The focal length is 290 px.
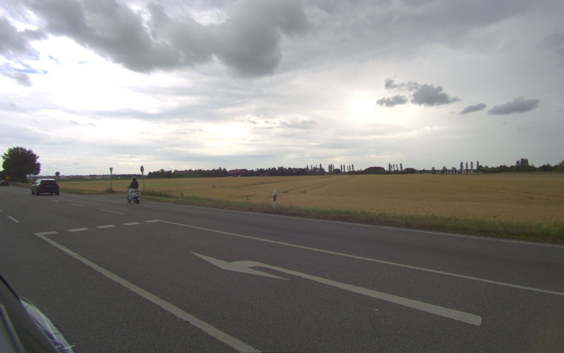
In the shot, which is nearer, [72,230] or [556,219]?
[72,230]

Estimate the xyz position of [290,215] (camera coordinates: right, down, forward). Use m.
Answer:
(0.52, 1.61, 12.27)

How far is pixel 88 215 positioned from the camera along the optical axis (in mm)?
12914

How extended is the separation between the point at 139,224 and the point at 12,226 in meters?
4.12

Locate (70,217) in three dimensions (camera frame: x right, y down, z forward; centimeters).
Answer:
(-847, 168, 1200)

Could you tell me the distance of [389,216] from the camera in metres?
11.1

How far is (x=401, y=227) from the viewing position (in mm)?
9061

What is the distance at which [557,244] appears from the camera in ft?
21.5

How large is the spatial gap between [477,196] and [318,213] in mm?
20556

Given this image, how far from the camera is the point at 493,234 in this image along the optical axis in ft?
25.3

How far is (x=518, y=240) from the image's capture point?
7.15m

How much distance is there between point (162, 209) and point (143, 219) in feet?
12.3

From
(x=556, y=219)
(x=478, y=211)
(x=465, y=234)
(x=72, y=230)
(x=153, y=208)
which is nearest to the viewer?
(x=465, y=234)

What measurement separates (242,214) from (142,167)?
18117mm

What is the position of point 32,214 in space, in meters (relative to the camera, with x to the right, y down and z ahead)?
(-10.85, 1.70, 12.97)

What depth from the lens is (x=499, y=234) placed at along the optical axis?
7.67 meters

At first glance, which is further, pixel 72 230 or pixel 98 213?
pixel 98 213

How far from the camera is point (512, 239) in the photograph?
7.26m

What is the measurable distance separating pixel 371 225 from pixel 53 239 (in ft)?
29.6

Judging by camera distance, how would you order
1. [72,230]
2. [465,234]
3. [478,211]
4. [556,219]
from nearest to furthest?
[465,234]
[72,230]
[556,219]
[478,211]

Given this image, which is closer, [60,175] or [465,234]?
[465,234]

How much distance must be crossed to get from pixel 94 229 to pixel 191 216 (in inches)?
144

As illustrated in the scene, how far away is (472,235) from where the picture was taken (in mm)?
7696
